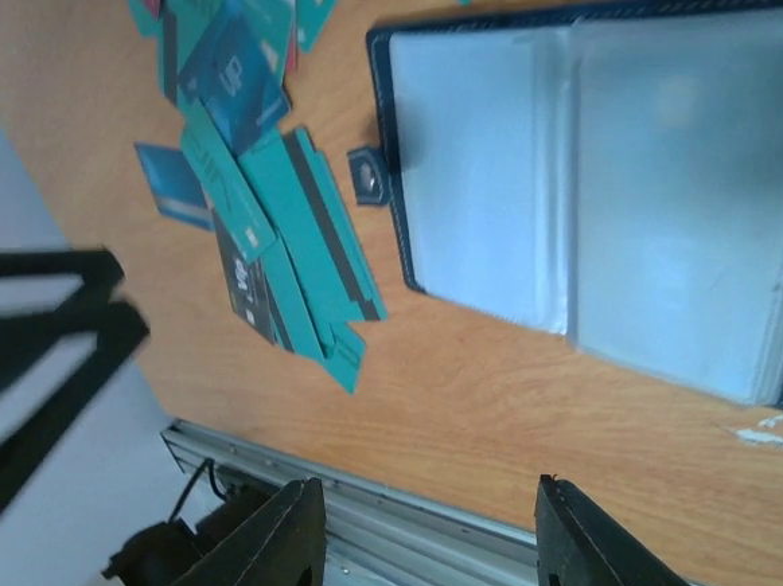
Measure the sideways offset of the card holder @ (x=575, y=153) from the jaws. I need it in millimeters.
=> 39 mm right, approximately.
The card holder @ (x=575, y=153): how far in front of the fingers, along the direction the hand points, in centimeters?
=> Roughly 7.7 cm.
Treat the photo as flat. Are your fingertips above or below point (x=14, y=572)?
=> In the photo, the fingertips are above point (x=14, y=572).
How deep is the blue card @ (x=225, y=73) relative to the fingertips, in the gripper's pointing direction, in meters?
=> Around 0.208 m to go.
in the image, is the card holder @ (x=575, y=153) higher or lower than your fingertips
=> The card holder @ (x=575, y=153) is higher in the image.
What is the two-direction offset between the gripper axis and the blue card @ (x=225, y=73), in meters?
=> To line the gripper up with the blue card @ (x=225, y=73) in its own frame, it should move 0.100 m left and 0.068 m up.
